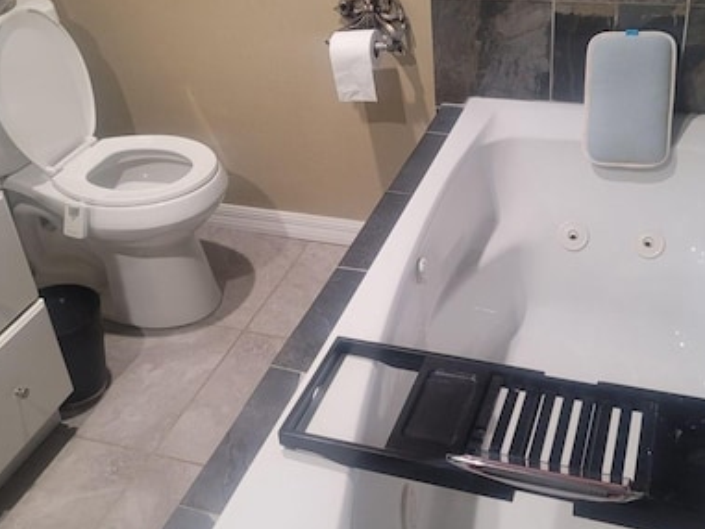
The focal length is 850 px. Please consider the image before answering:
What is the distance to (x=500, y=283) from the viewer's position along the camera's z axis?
1940 millimetres

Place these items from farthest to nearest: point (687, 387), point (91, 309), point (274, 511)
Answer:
1. point (91, 309)
2. point (687, 387)
3. point (274, 511)

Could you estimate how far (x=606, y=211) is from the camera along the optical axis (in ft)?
6.39

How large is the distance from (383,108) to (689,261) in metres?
0.89

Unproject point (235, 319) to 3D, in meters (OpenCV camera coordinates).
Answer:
(-0.32, 0.15, 2.35)

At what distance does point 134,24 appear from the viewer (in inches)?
93.5

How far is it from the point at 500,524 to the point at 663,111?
95 cm

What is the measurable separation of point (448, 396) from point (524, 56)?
3.59 ft

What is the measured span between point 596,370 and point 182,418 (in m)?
0.97

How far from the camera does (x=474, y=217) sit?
1.93 m

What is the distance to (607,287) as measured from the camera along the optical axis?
1931 millimetres

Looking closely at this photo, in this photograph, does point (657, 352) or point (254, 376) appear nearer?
point (657, 352)

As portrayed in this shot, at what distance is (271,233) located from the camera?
8.73ft

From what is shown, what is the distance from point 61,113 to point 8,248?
0.59 meters

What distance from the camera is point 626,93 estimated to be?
1815mm

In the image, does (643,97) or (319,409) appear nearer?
(319,409)

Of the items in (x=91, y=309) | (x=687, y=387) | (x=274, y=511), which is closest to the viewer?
(x=274, y=511)

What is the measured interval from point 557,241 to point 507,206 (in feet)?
0.48

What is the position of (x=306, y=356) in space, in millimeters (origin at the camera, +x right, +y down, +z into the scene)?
(-72, 144, 1360)

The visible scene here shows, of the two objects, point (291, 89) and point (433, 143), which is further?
point (291, 89)

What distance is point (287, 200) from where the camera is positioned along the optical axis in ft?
8.44

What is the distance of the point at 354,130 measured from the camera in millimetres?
2349

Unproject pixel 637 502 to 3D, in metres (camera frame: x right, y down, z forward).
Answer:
(0.33, 0.27, 0.97)
